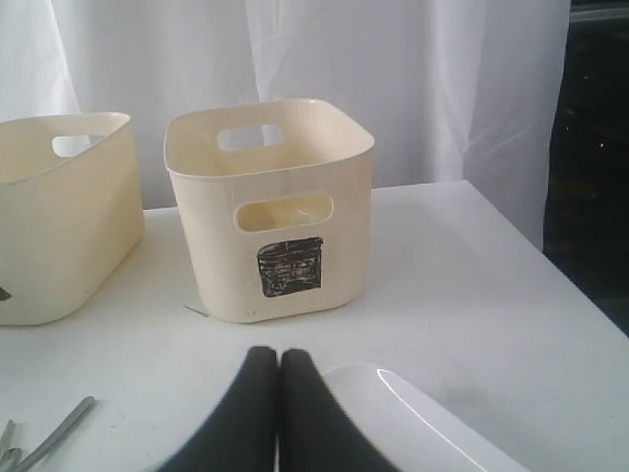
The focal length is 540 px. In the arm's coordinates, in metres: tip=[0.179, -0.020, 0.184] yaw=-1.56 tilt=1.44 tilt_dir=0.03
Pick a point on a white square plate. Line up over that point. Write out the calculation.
White square plate: pixel (443, 438)
Going straight down, the gripper lands: below the picture
Error right in the picture ≈ 0.080 m
Error up in the picture ≈ 0.152 m
Picture right, in the arm's axes = (cos(yaw), sin(yaw)) = (cos(-1.56), sin(-1.56)) = (0.011, -1.000)
Picture up, in the arm's axes = (-sin(yaw), cos(yaw)) = (1.000, 0.011)
Move = error right × picture right + error up × picture up = 0.080 × (0.011, -1.000) + 0.152 × (1.000, 0.011) = (0.153, -0.078) m
Target = tip + move = (0.179, -0.020) + (0.153, -0.078) = (0.332, -0.098) m
Length of the move = √(0.153² + (-0.078)²) = 0.172 m
Lined up to begin with (within 0.02 m)? 0.172 ≥ 0.02, so no
